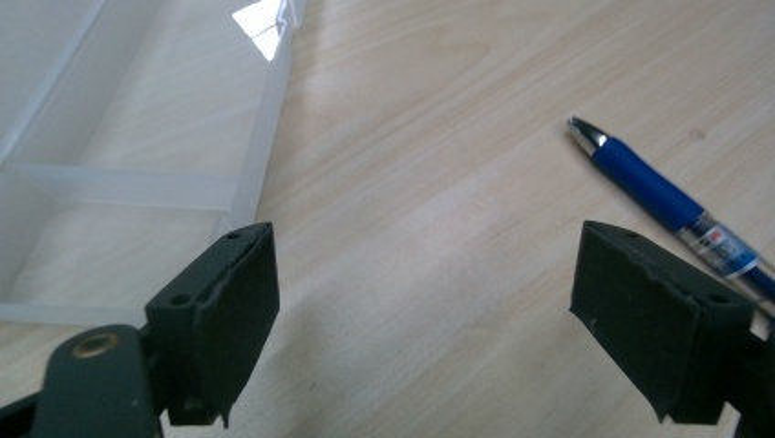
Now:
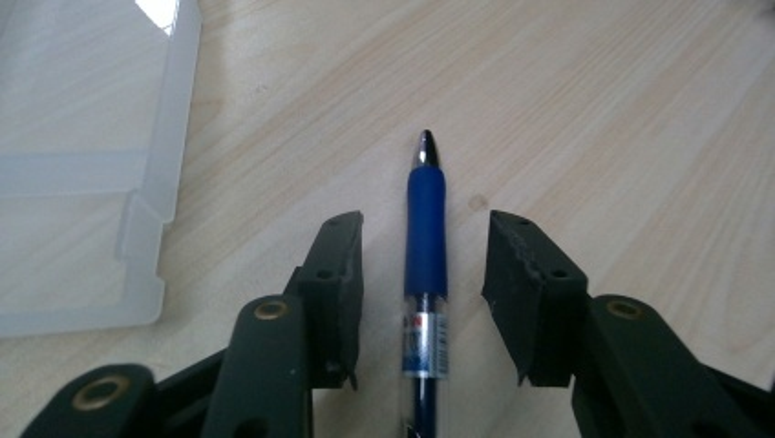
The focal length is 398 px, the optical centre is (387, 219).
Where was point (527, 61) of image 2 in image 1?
[725, 39]
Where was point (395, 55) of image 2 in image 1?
[615, 26]
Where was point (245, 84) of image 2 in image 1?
[504, 34]
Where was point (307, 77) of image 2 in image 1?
[550, 34]
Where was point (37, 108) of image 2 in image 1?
[360, 34]
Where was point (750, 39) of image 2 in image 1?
out of view
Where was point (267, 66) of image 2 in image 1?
[518, 24]
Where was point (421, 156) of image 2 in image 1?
moved
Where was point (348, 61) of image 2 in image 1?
[578, 26]
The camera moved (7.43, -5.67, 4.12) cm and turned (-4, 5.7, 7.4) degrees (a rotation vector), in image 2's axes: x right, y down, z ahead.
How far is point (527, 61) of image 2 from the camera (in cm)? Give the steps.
Match in image 1: (725, 39)
Lens distortion: small
With the camera's turn undone = (725, 39) rotated by (4, -5.7, -7.4) degrees = (647, -20)
Shift in x = 647 - 527 = 120 px
Pixels from centre = 647 - 387 = 260 px
Depth = (focal length × move right - pixels from centre × move ahead) / shift = (398 × 7.43 - 260 × 4.12) / 120 = (2957.14 - 1071.2) / 120 = 1885.94 / 120 = 15.7 cm
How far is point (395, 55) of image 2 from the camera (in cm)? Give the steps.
Match in image 1: (615, 26)
Lens distortion: small
With the camera's turn undone = (615, 26) rotated by (4, -5.7, -7.4) degrees = (545, -25)
Shift in x = 545 - 395 = 150 px
Pixels from centre = 545 - 387 = 158 px
Depth = (focal length × move right - pixels from centre × move ahead) / shift = (398 × 7.43 - 158 × 4.12) / 150 = (2957.14 - 650.96) / 150 = 2306.18 / 150 = 15.4 cm
